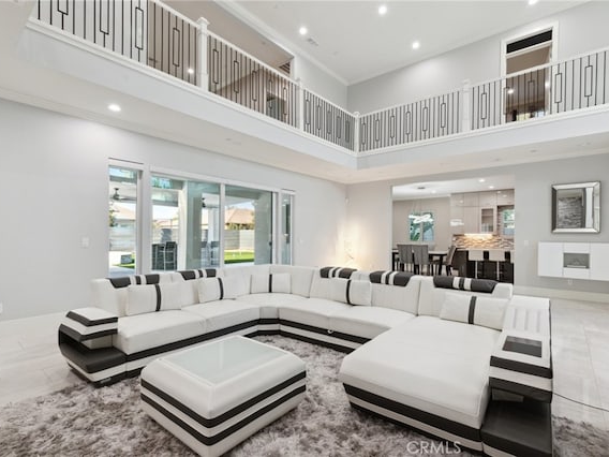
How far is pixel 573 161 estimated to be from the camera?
601 cm

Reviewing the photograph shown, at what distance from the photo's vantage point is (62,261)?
4311 mm

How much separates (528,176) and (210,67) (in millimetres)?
7152

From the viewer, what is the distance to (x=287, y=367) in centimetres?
214

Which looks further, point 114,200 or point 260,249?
point 260,249

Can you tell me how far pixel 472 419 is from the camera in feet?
5.37

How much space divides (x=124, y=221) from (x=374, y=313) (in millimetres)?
4055

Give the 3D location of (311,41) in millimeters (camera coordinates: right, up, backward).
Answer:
(164, 4282, -7241)

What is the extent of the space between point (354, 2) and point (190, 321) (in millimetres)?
6238

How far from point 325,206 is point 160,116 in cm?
510

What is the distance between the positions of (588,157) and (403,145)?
11.1 feet

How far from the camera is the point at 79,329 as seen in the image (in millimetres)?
2664

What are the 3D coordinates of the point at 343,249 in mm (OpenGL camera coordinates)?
(1162, -620, -9333)

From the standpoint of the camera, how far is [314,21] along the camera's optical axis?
655 centimetres

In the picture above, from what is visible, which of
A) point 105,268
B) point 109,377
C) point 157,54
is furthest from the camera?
point 157,54

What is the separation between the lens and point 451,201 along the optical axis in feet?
35.2

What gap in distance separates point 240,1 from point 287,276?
17.3 ft

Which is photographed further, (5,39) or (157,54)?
(157,54)

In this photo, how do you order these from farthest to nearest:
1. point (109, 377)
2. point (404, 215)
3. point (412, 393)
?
1. point (404, 215)
2. point (109, 377)
3. point (412, 393)

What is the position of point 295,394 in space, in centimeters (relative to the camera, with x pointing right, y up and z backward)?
(-6, -112, -214)

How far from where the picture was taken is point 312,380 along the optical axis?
266 centimetres

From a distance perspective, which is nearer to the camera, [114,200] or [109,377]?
[109,377]

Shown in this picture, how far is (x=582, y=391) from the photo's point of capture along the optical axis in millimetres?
2548
